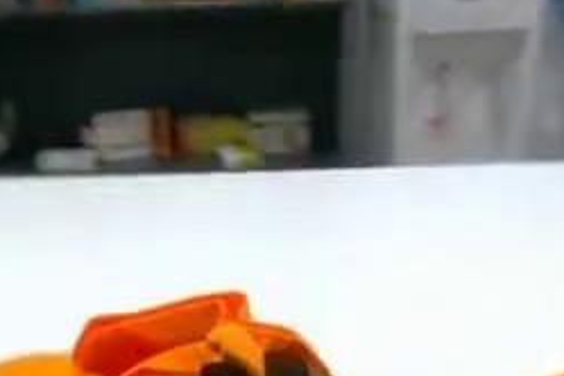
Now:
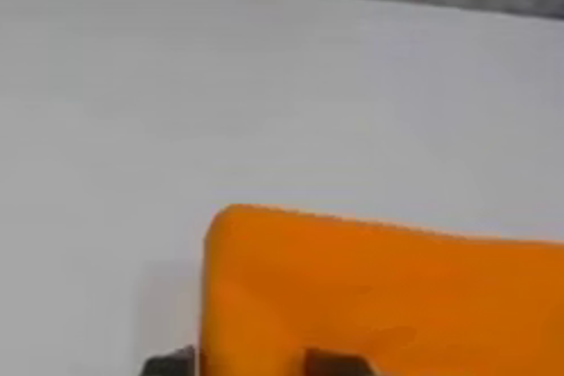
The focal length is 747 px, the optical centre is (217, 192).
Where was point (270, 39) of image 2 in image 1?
[235, 223]
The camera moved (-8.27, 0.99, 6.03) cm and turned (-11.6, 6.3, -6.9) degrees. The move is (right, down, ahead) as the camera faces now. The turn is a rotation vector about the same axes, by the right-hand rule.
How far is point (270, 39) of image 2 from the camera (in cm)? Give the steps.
Same point in image 1: (235, 223)
Lens distortion: small
Without the rotation = (235, 223) rotated by (11.6, -6.3, 6.9) degrees = (158, 68)
Disparity in x = 158 - 270 = -112 px
Pixels from centre = 158 - 217 = -59 px
Depth = (focal length * move right - pixels from centre * move ahead) / disparity = (747 * (-8.27) - (-59) * 6.03) / (-112) = (-6177.69 - (-355.77)) / (-112) = -5821.92 / (-112) = 52.0 cm
